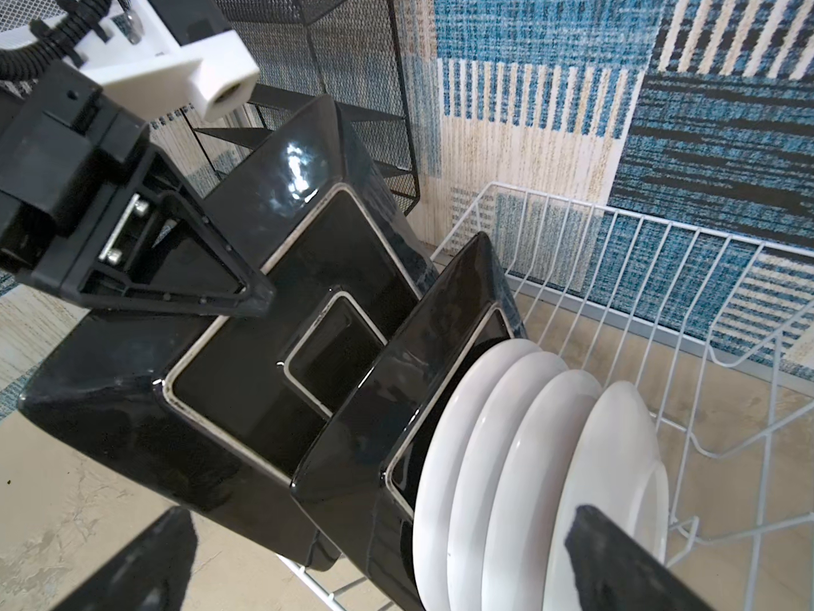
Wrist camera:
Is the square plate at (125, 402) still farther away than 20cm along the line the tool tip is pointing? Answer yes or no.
no
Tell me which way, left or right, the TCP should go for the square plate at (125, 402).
left
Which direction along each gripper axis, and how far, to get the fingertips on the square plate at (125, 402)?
left by 11.8cm, down by 2.4cm and forward by 7.7cm
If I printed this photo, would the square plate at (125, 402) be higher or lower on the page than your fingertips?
higher
